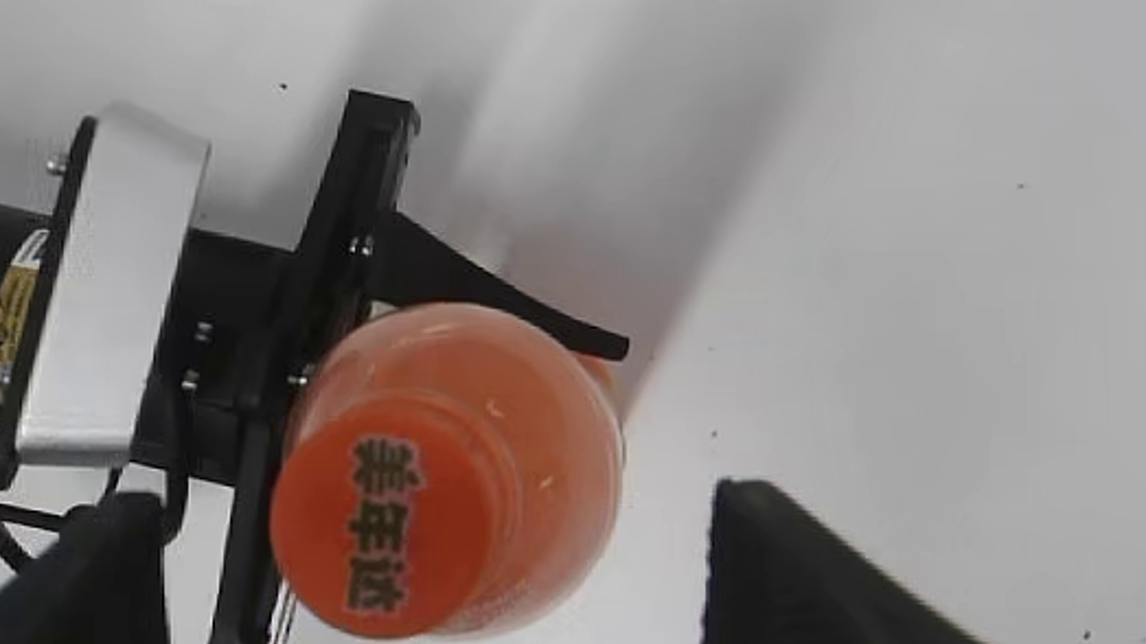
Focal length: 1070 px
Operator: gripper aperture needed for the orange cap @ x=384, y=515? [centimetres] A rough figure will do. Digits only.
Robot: 3
